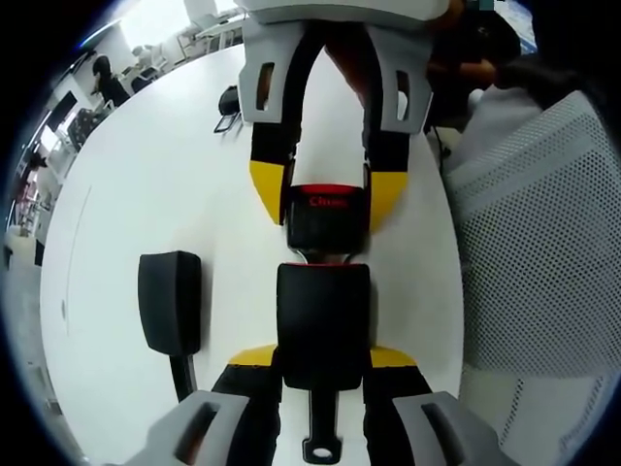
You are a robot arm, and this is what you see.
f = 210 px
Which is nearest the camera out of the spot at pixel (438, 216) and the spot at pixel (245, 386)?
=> The spot at pixel (245, 386).
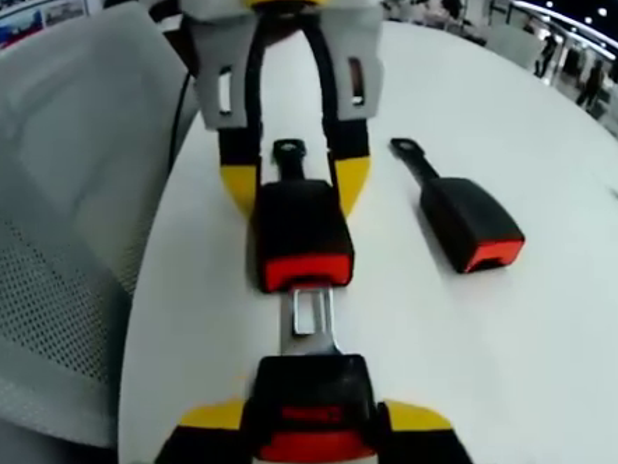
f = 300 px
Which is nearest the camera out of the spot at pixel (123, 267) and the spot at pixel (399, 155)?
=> The spot at pixel (123, 267).
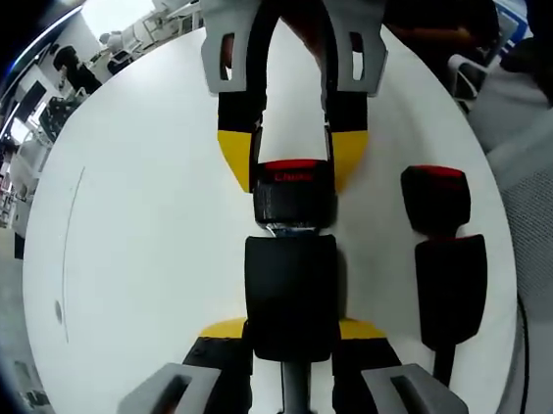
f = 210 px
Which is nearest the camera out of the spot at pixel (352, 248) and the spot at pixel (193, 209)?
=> The spot at pixel (352, 248).
